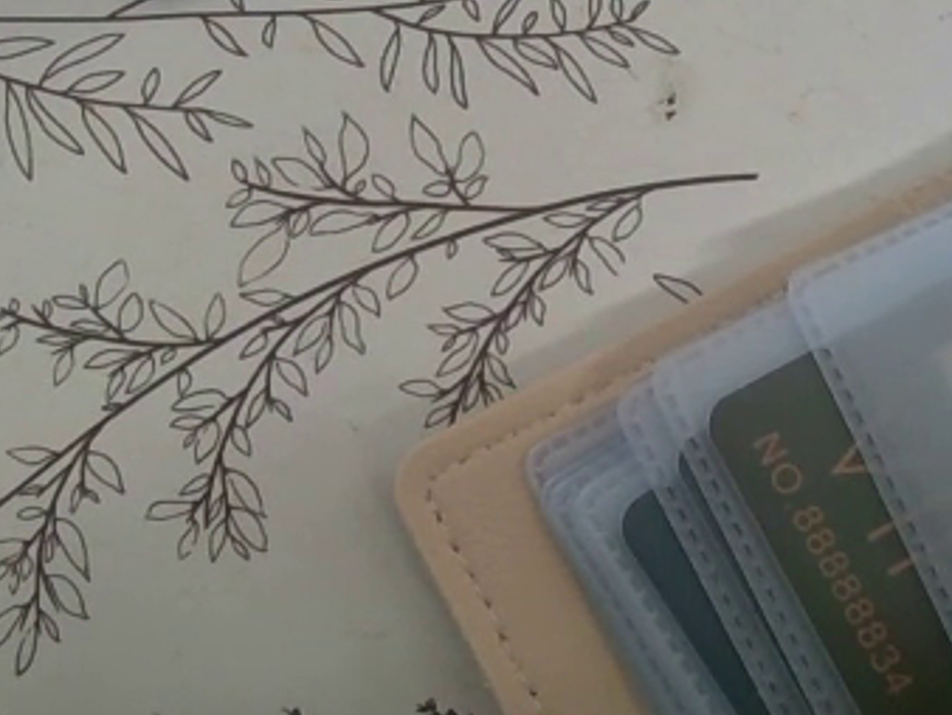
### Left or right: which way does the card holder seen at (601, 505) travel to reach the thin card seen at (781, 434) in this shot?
Right

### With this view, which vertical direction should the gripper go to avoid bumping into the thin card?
Down

